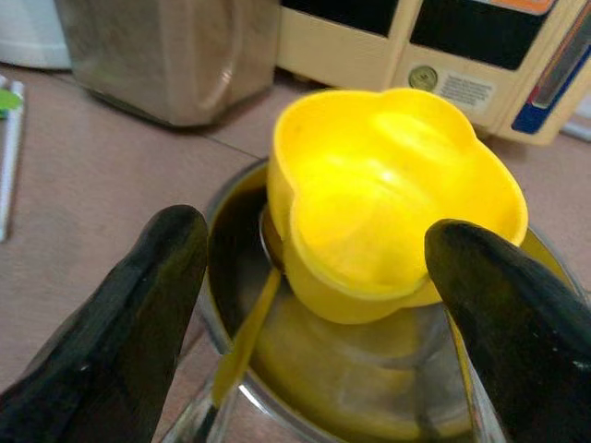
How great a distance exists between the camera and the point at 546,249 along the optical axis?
209 mm

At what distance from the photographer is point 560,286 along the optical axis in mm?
67

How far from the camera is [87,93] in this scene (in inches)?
11.10

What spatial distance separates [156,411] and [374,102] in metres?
0.163

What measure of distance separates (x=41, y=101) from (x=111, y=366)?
0.282 meters

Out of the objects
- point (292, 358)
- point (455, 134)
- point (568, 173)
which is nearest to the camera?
point (292, 358)

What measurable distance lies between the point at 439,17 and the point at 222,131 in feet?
0.528

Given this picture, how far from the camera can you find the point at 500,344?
0.072 m

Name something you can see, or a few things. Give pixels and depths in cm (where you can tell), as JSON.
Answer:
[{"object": "yellow flower-shaped bowl", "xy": [388, 185], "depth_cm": 19.6}, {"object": "shallow metal dish", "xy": [230, 216]}]

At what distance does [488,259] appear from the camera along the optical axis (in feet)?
0.256

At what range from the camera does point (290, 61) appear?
295 millimetres

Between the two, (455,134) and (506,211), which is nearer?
(506,211)

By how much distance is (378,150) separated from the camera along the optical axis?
7.70 inches

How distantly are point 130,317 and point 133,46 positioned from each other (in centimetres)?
20.4

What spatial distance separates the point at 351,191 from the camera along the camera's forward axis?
0.192 meters

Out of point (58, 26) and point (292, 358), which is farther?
point (58, 26)

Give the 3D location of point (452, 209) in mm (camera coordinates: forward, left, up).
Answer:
(184, -77, 6)

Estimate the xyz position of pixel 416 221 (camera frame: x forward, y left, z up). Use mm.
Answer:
(185, -60, -1)
